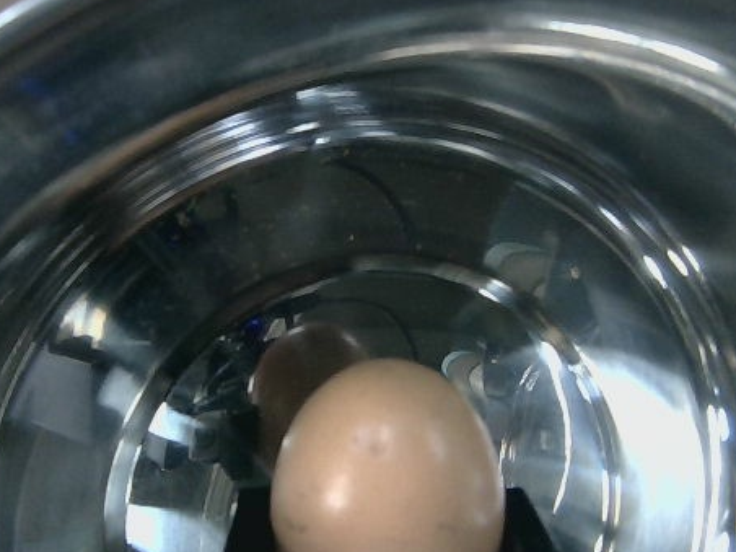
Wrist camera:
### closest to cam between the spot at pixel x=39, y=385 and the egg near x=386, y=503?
egg near x=386, y=503

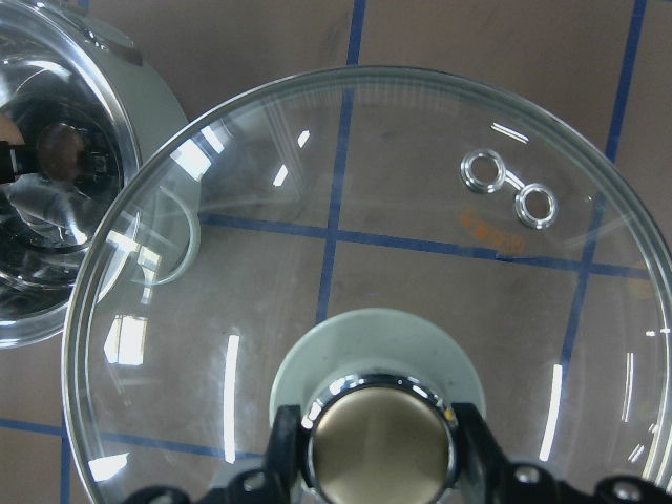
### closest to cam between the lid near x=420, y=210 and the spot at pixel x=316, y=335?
spot at pixel x=316, y=335

